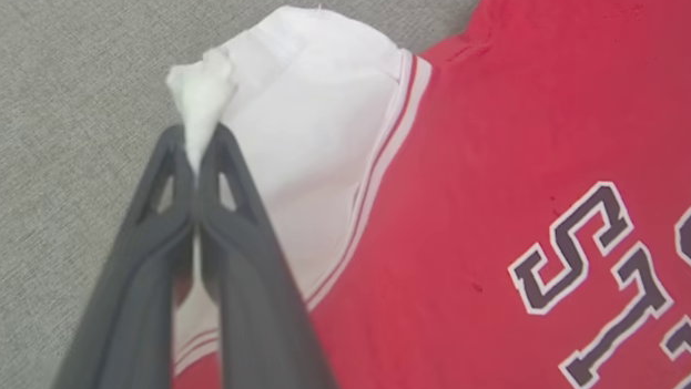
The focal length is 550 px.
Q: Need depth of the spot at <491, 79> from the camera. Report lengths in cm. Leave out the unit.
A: 29.2
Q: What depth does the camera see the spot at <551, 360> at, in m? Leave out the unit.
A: 0.254
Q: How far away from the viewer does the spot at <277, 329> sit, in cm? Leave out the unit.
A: 6.6
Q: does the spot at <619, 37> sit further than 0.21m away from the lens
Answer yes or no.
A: Yes
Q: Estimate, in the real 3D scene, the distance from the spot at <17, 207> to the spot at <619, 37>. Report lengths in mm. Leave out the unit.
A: 319
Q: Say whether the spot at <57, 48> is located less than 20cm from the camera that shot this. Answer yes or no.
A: No
